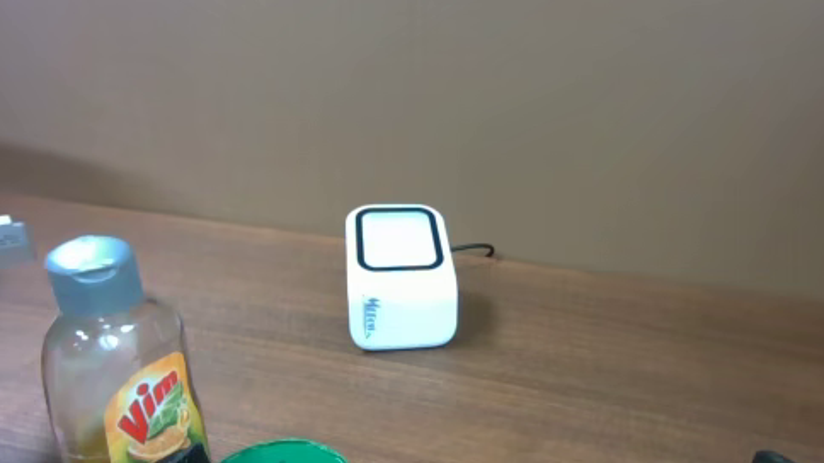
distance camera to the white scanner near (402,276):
0.45 m
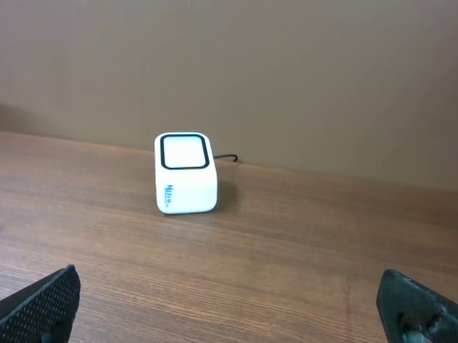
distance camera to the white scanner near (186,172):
0.45 m
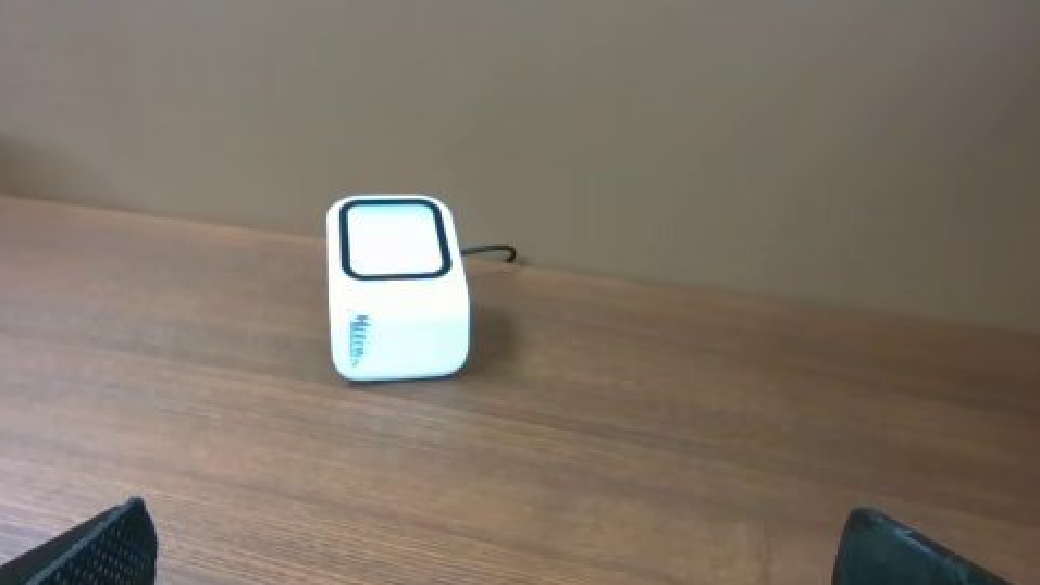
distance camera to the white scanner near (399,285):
0.45 m
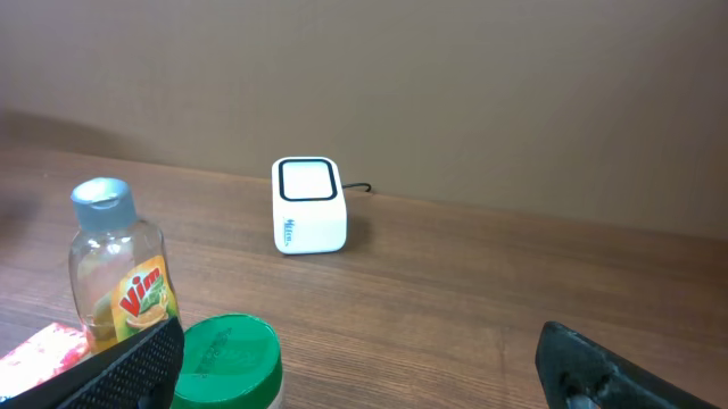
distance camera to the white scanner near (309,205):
0.45 m
